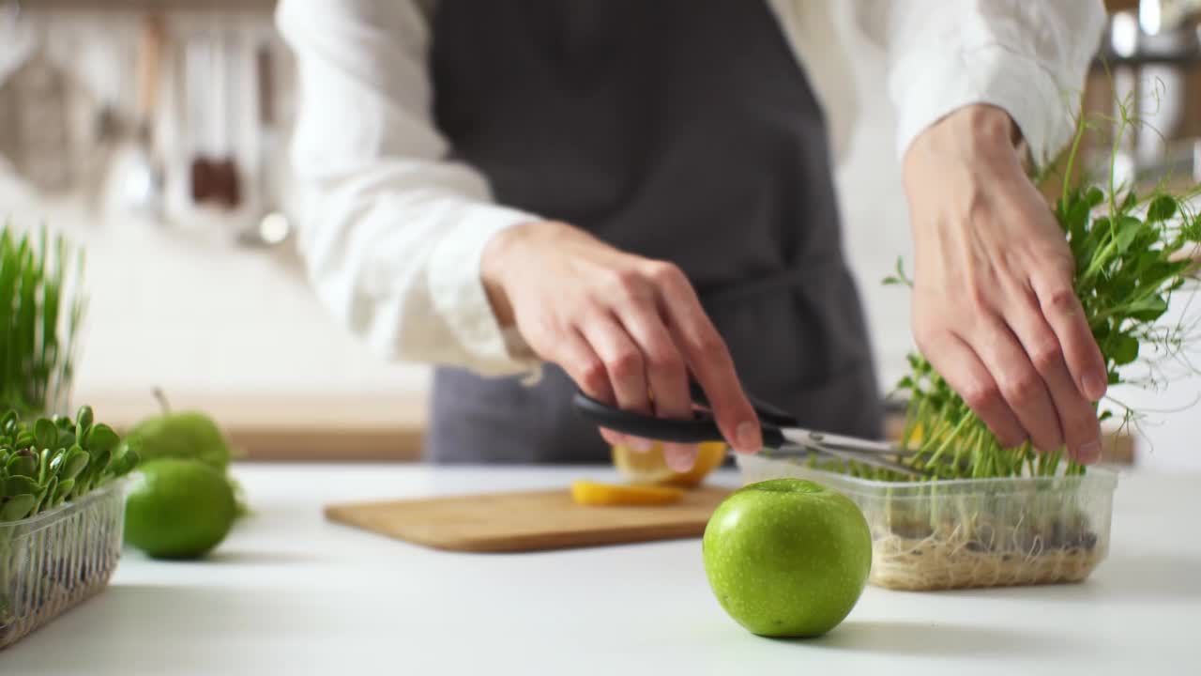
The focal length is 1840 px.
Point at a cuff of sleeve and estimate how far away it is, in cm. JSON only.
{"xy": [983, 88], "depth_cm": 94.8}
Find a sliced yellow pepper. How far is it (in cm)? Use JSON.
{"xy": [622, 493], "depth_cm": 112.3}
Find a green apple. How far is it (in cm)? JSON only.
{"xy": [787, 557], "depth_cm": 79.1}
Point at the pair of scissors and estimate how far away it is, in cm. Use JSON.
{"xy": [768, 427], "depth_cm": 92.9}
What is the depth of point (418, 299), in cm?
115.7
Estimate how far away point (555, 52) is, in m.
1.412
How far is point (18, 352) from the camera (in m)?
1.054
